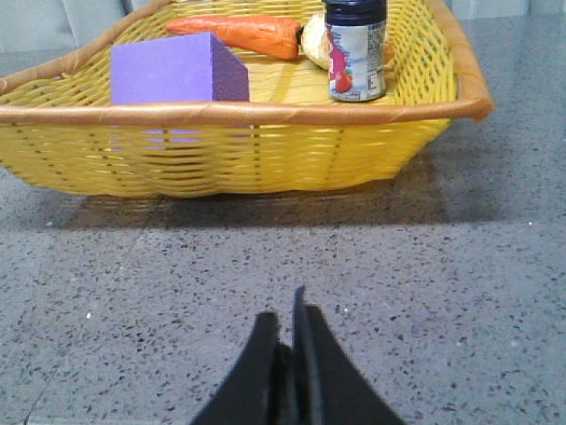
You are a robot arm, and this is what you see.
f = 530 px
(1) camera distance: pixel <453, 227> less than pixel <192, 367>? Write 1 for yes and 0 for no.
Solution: 0
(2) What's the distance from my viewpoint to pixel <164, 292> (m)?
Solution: 0.252
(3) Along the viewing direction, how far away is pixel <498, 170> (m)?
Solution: 0.326
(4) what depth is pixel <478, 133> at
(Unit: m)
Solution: 0.379
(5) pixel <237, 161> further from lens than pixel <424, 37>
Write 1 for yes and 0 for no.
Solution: 0
